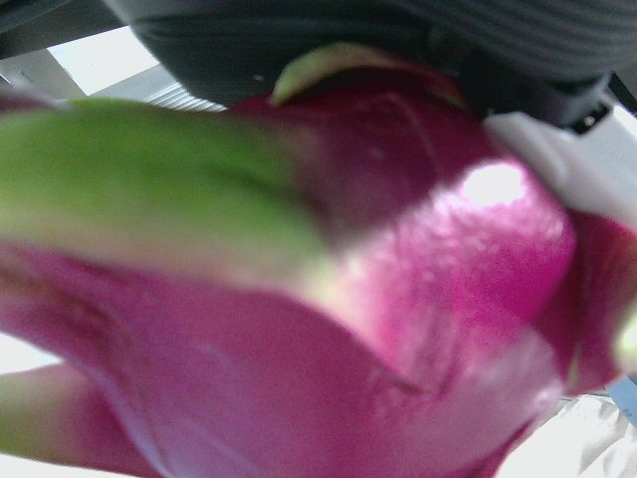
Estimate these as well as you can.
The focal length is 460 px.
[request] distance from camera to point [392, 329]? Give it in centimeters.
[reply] 7.4 cm
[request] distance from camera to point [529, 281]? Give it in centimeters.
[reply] 8.0 cm
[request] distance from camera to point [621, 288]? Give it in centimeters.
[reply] 8.1 cm
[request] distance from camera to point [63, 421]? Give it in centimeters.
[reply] 8.9 cm
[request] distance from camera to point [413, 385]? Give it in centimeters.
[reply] 7.7 cm
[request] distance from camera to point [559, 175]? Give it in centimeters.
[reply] 7.9 cm
